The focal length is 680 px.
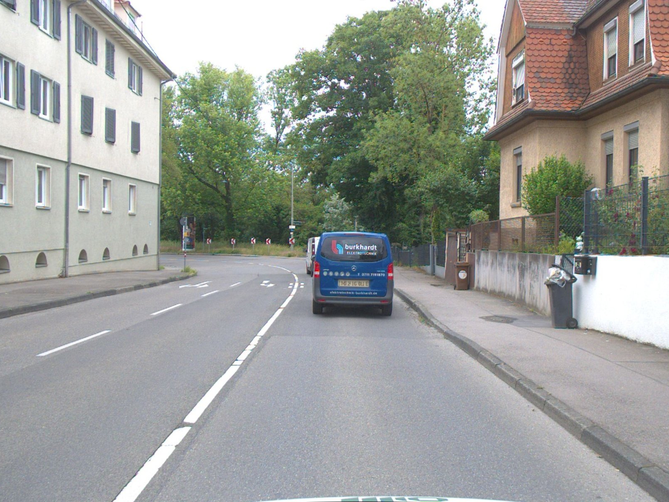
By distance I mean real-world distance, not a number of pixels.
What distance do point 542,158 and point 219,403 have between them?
15515 millimetres

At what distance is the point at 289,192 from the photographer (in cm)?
7097

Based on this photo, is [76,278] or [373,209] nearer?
[76,278]

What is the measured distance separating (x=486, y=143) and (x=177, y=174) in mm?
34735

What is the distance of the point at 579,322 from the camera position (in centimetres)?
1253

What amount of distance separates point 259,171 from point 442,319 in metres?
59.0

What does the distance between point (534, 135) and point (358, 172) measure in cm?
2675

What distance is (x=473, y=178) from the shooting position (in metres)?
28.9

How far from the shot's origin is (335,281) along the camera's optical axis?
14.6 metres

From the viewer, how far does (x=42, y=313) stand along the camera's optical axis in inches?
614

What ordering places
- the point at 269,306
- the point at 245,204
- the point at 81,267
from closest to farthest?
the point at 269,306 → the point at 81,267 → the point at 245,204

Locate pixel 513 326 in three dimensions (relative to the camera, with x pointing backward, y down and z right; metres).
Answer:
(-12.65, 1.36, 3.37)

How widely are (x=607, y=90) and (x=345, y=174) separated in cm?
2700

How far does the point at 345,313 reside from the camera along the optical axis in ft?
51.5

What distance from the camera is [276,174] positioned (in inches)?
2792

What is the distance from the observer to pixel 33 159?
2335 centimetres

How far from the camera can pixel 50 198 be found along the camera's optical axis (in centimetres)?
2491

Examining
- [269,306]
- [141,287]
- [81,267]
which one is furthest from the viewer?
[81,267]

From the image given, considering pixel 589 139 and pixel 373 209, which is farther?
pixel 373 209

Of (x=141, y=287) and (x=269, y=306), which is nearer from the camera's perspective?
(x=269, y=306)

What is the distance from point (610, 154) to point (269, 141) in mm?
63056

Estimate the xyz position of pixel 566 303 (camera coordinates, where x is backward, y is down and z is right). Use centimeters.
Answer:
(-1258, 93, 438)

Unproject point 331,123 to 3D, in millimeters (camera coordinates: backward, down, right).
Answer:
(-48109, -8687, -209)
